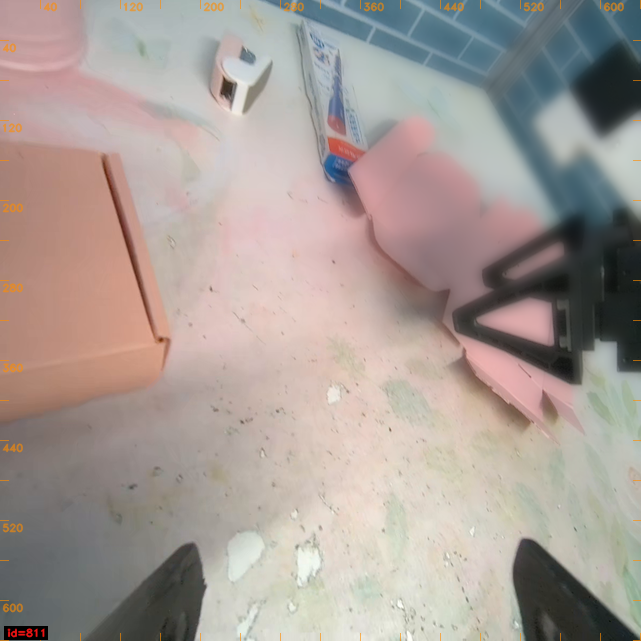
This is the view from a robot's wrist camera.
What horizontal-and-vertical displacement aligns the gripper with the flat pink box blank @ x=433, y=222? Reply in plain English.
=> 9.2 centimetres to the right and 2.7 centimetres up, then it's aligned.
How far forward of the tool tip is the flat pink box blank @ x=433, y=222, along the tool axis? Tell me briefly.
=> Estimated 35.1 centimetres.
